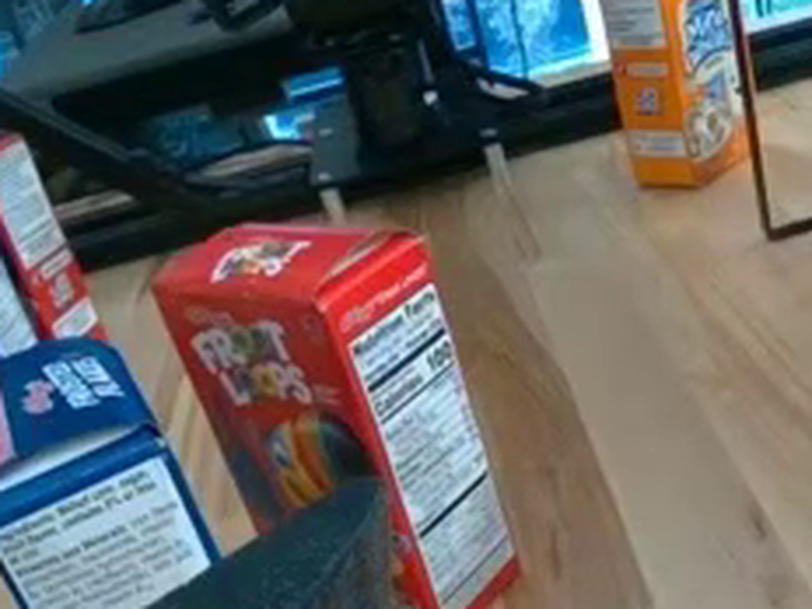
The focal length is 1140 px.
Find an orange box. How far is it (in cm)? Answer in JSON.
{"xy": [666, 12], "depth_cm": 58.1}
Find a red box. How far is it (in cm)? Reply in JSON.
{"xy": [299, 306], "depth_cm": 28.9}
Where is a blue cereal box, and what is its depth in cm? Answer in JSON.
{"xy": [99, 540], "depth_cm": 23.7}
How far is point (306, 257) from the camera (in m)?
0.309
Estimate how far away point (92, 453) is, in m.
0.235
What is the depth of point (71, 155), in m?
0.707
